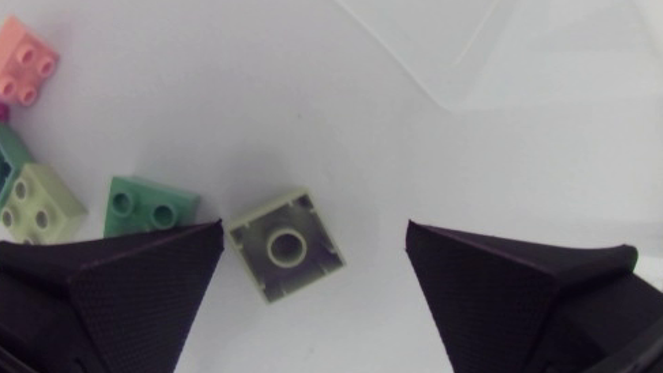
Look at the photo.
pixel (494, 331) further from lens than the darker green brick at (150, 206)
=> No
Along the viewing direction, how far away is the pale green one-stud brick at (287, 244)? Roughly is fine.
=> 4 in
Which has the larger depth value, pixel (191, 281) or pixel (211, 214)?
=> Pixel (211, 214)
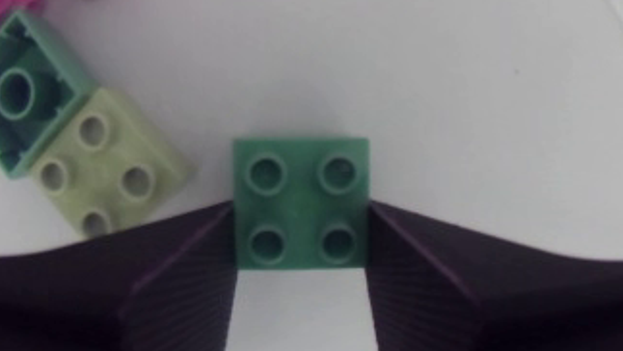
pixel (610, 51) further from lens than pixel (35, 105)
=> Yes
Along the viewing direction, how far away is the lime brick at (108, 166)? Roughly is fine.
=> 4 in
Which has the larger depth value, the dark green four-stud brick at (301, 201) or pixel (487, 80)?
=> Pixel (487, 80)
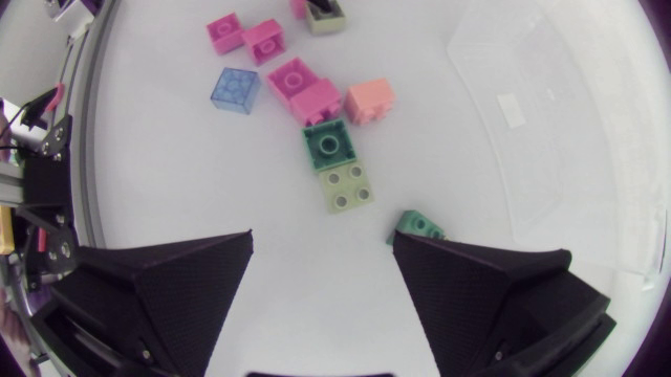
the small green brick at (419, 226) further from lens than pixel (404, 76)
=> No
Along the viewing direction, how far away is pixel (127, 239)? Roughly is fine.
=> 6 in
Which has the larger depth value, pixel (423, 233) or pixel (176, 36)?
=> Pixel (176, 36)
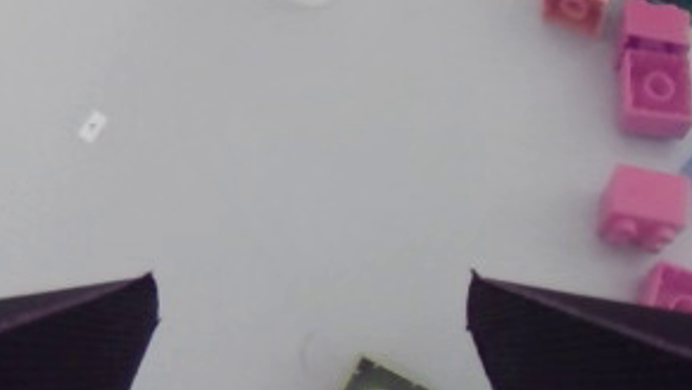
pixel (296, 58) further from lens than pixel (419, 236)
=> Yes
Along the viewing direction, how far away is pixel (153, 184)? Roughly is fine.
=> 11 in
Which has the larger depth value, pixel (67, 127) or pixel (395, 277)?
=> Pixel (67, 127)
